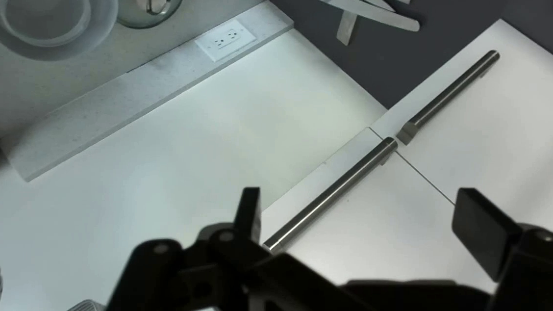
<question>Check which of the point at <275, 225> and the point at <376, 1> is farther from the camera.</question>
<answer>the point at <376, 1></answer>
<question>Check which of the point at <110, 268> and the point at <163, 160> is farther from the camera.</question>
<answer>the point at <163, 160></answer>
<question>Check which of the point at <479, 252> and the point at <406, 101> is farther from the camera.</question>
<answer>the point at <406, 101></answer>
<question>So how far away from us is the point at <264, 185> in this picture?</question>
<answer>709 mm</answer>
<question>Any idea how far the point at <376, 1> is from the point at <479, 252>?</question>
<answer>622 mm</answer>
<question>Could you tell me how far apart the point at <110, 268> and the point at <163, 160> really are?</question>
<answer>213 mm</answer>
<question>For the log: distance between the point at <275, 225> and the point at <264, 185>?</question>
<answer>354 mm</answer>
